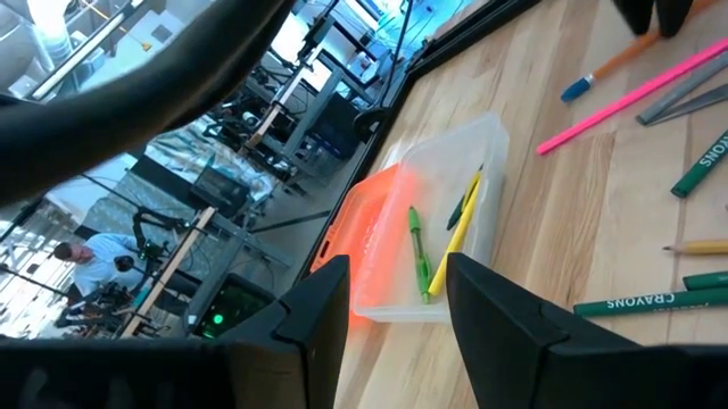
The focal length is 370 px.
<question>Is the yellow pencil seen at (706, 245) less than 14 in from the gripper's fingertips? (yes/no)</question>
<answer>Yes</answer>
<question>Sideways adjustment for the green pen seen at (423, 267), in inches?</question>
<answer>Right: 1.7 in</answer>
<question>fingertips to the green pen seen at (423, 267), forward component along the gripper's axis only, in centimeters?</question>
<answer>About 21.1 cm</answer>
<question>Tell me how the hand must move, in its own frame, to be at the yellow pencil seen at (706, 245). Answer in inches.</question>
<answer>Right: 6.6 in, then down: 1.1 in, then forward: 3.0 in</answer>
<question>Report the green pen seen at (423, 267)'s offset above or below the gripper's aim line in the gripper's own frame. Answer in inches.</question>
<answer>Down: 4.6 in</answer>
